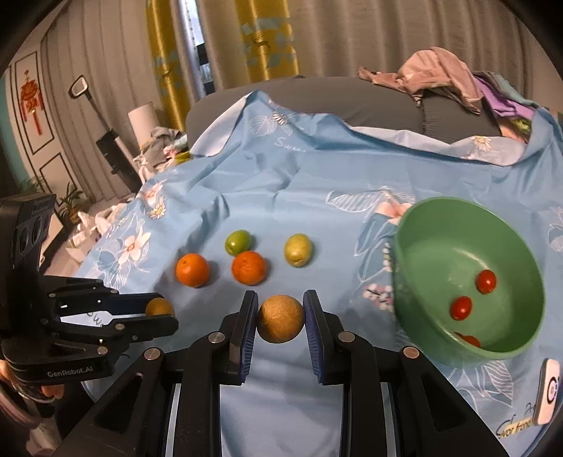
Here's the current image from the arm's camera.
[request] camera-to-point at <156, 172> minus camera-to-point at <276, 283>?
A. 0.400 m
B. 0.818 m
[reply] A
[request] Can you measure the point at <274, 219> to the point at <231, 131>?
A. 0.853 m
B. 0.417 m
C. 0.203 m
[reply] B
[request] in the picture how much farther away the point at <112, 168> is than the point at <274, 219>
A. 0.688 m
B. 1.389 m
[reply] A
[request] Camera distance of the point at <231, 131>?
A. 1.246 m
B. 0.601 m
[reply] B
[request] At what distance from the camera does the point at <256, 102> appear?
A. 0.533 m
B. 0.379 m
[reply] A
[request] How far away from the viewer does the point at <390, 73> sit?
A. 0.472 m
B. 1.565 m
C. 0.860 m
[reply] A
